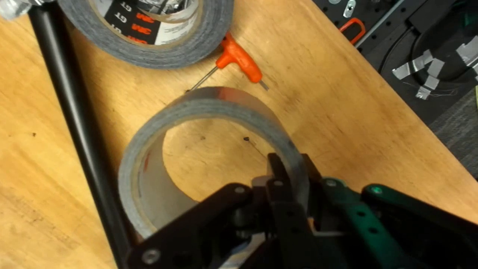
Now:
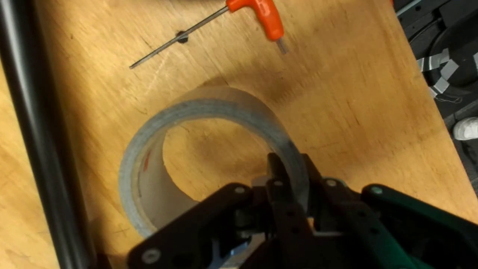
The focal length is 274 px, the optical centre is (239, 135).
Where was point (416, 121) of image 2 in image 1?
[393, 122]
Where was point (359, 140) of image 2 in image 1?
[346, 146]
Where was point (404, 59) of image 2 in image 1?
[367, 74]
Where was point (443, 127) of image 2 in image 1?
[420, 123]
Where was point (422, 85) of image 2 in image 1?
[389, 91]
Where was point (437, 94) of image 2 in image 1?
[431, 91]
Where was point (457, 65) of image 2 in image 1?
[443, 62]
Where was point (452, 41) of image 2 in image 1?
[430, 43]
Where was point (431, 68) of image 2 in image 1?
[417, 70]
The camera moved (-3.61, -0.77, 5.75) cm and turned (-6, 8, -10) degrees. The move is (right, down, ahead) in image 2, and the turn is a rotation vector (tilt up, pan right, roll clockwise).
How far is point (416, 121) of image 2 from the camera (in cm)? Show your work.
Match in image 1: (393, 122)
Lens distortion: small
Without the rotation = (393, 122) rotated by (6, -8, 10) degrees = (349, 117)
Shift in x = 349 − 416 = -67 px
Pixels from centre = 349 − 239 = 110 px
Depth = (focal length × move right − pixels from centre × move ahead) ÷ shift = (274 × (-3.61) − 110 × 5.75) ÷ (-67) = (-989.14 − 632.5) ÷ (-67) = -1621.64 ÷ (-67) = 24.2 cm
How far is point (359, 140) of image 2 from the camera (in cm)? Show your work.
Match in image 1: (346, 146)
Lens distortion: small
Without the rotation = (346, 146) rotated by (6, -8, 10) degrees = (303, 132)
Shift in x = 303 − 359 = -56 px
Pixels from centre = 303 − 239 = 64 px
Depth = (focal length × move right − pixels from centre × move ahead) ÷ shift = (274 × (-3.61) − 64 × 5.75) ÷ (-56) = (-989.14 − 368) ÷ (-56) = -1357.14 ÷ (-56) = 24.2 cm
